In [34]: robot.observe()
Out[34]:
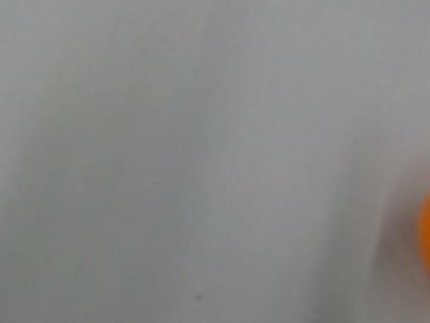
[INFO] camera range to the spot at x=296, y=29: 22 cm
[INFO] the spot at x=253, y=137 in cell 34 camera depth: 21 cm
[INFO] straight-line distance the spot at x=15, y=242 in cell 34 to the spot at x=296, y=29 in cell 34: 12 cm
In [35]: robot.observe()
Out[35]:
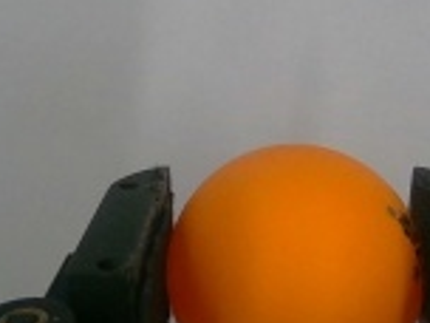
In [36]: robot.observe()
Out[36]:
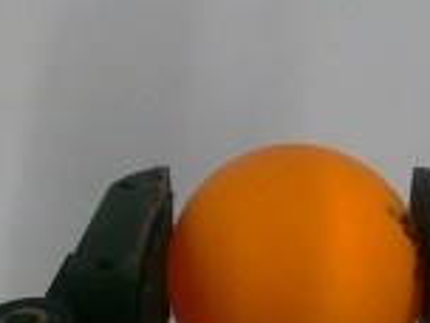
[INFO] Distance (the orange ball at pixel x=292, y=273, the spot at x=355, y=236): 1 cm
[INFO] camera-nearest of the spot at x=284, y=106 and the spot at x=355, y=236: the spot at x=355, y=236
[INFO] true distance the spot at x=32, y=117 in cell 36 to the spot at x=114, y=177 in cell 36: 5 cm
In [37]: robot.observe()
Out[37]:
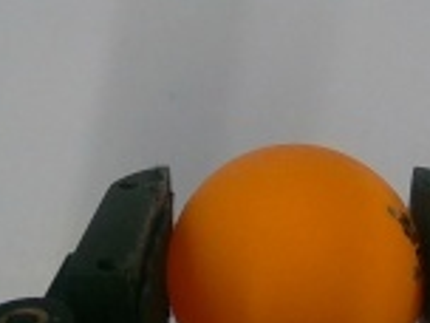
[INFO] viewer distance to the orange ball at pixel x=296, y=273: 7 cm
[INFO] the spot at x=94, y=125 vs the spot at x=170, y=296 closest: the spot at x=170, y=296
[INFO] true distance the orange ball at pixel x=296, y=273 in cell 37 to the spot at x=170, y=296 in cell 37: 2 cm
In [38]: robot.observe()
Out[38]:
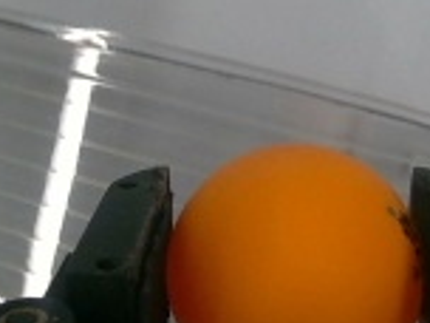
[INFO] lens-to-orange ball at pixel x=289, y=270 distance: 7 cm
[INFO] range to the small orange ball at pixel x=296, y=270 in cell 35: 7 cm
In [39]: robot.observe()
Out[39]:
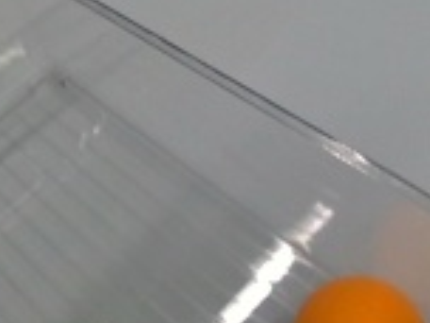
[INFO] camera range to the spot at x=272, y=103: 27 cm
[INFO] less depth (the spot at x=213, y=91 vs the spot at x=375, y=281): the spot at x=375, y=281
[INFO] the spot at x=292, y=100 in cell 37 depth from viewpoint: 30 cm
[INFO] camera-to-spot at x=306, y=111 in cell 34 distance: 21 cm
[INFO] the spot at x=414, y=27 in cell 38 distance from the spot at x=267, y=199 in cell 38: 11 cm
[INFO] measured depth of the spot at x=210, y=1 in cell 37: 32 cm
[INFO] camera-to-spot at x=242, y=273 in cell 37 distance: 7 cm
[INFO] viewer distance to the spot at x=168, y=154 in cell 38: 18 cm
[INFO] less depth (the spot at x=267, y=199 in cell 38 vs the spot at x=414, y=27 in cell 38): the spot at x=267, y=199 in cell 38
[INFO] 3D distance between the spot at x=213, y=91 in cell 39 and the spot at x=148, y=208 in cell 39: 7 cm
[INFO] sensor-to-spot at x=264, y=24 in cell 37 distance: 31 cm
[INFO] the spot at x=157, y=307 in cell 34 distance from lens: 20 cm
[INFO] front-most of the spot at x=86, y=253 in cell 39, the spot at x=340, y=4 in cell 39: the spot at x=86, y=253 in cell 39
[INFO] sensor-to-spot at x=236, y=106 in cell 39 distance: 28 cm
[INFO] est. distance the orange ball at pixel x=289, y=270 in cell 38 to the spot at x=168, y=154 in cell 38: 11 cm
